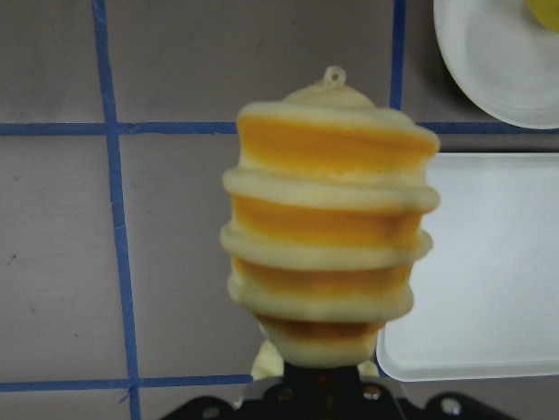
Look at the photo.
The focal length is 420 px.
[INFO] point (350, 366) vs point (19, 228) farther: point (19, 228)
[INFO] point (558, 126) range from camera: 13.6 in
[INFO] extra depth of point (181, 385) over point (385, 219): 11.2 in
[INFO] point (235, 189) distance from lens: 5.2 in
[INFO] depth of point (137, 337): 15.6 in
